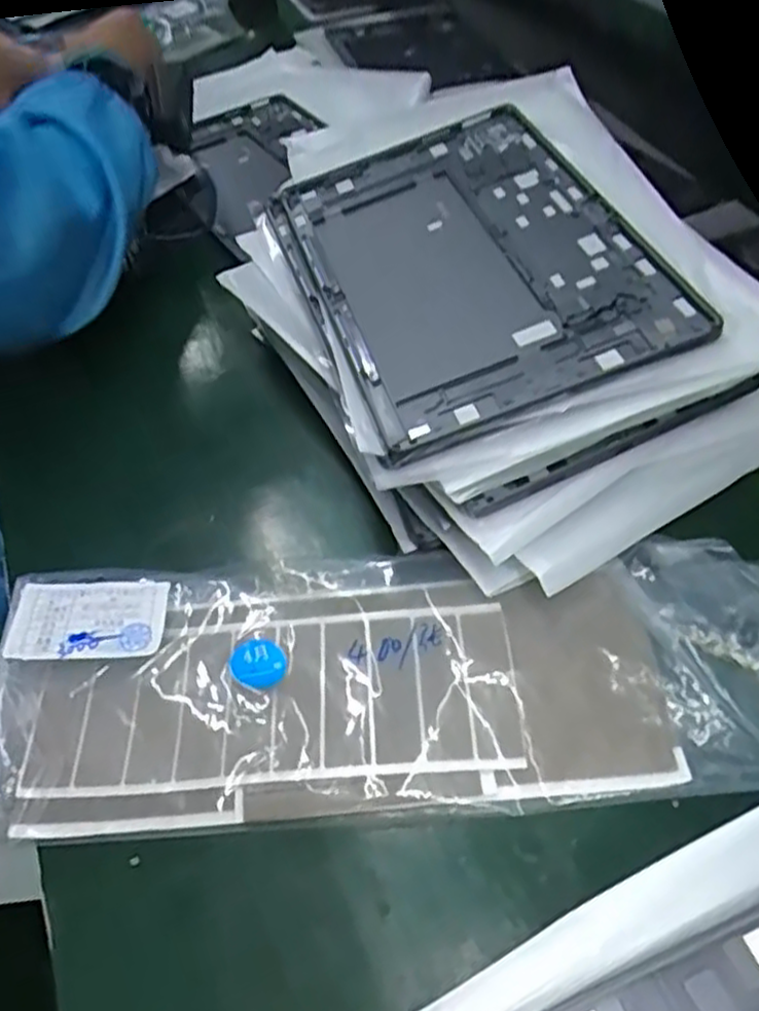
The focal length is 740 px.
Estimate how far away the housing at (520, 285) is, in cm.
42.0
